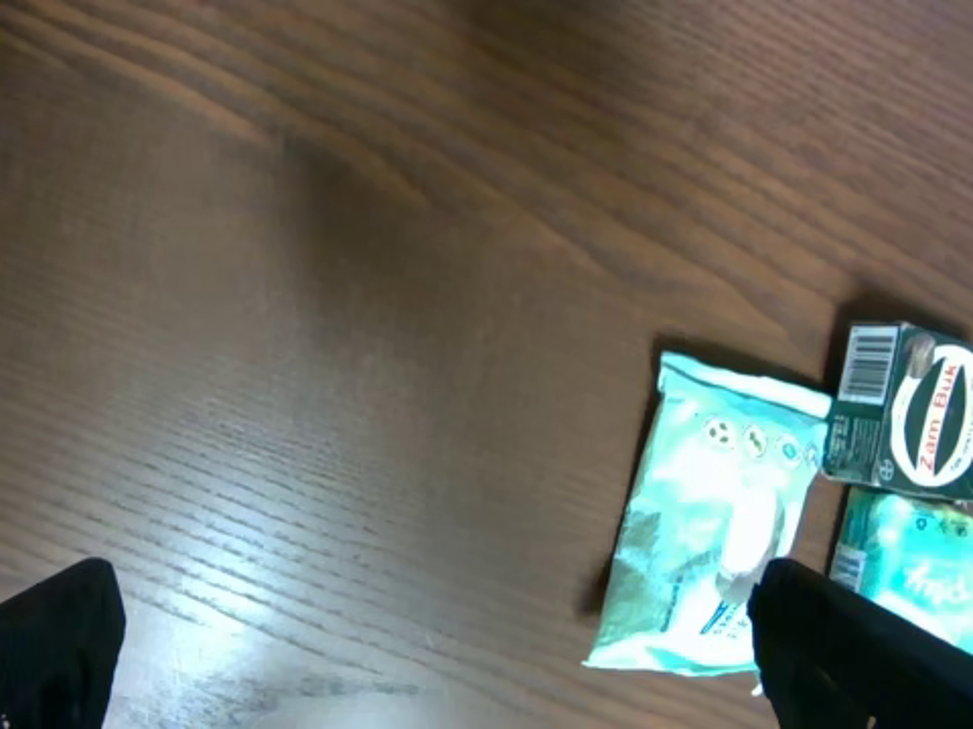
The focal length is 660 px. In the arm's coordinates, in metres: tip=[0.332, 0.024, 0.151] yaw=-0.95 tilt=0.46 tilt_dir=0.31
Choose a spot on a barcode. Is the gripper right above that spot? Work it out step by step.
Barcode: at (874, 341)
Spot straight below the gripper: (366, 444)
Error right in the image ≈ 0.198 m
Error up in the image ≈ 0.041 m
Image right, in the arm's axes = (cos(yaw), sin(yaw)) = (cos(-0.95), sin(-0.95)) = (0.582, -0.813)
Image up, in the arm's axes = (-sin(yaw), cos(yaw)) = (0.813, 0.582)
Move = error right × image right + error up × image up = 0.198 × (0.582, -0.813) + 0.041 × (0.813, 0.582) = (0.149, -0.137) m
Goal = tip + move = (0.332, 0.024) + (0.149, -0.137) = (0.481, -0.113) m
Length of the move = √(0.149² + (-0.137)²) = 0.202 m
Lined up (within 0.02 m)? 0.202 ≥ 0.02, so no
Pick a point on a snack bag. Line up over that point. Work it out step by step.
Snack bag: at (919, 549)
Spot straight below the gripper: (366, 444)
Error right in the image ≈ 0.212 m
Error up in the image ≈ -0.040 m
Image right, in the arm's axes = (cos(yaw), sin(yaw)) = (cos(-0.95), sin(-0.95)) = (0.582, -0.813)
Image up, in the arm's axes = (-sin(yaw), cos(yaw)) = (0.813, 0.582)
Move = error right × image right + error up × image up = 0.212 × (0.582, -0.813) + (-0.040) × (0.813, 0.582) = (0.091, -0.196) m
Goal = tip + move = (0.332, 0.024) + (0.091, -0.196) = (0.423, -0.172) m
Length of the move = √(0.091² + (-0.196)²) = 0.216 m
Already lined up (within 0.02 m)? 0.216 ≥ 0.02, so no
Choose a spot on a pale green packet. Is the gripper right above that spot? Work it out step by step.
Pale green packet: at (738, 432)
Spot straight below the gripper: (366, 444)
Error right in the image ≈ 0.136 m
Error up in the image ≈ 0.006 m
Image right, in the arm's axes = (cos(yaw), sin(yaw)) = (cos(-0.95), sin(-0.95)) = (0.582, -0.813)
Image up, in the arm's axes = (-sin(yaw), cos(yaw)) = (0.813, 0.582)
Move = error right × image right + error up × image up = 0.136 × (0.582, -0.813) + 0.006 × (0.813, 0.582) = (0.084, -0.107) m
Goal = tip + move = (0.332, 0.024) + (0.084, -0.107) = (0.416, -0.083) m
Length of the move = √(0.084² + (-0.107)²) = 0.136 m
Lined up (within 0.02 m)? 0.136 ≥ 0.02, so no
